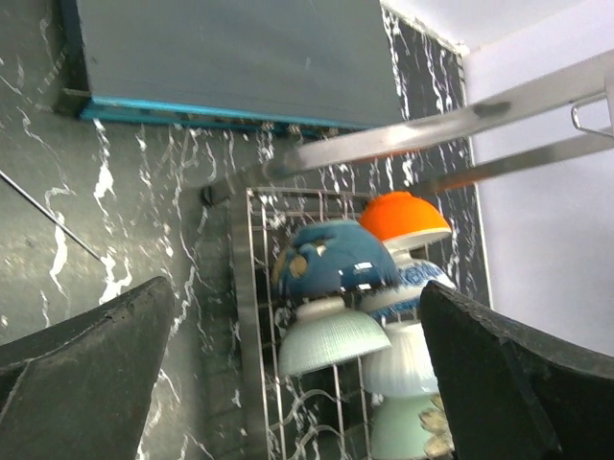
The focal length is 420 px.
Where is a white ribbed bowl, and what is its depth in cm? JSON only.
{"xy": [397, 369], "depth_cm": 43.6}
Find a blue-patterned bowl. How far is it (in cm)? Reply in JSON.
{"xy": [335, 261], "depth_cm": 35.5}
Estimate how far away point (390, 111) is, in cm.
60.8
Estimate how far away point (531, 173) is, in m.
0.834
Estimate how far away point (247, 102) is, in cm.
43.2
